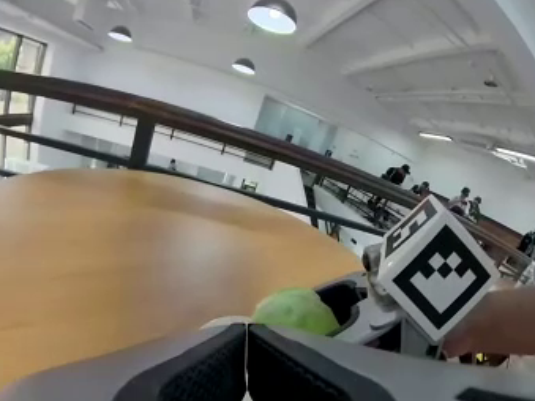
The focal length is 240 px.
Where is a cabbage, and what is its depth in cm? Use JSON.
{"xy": [295, 313], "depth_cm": 19.6}
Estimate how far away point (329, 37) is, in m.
4.73
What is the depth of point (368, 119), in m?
6.34
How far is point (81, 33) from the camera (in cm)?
458.6
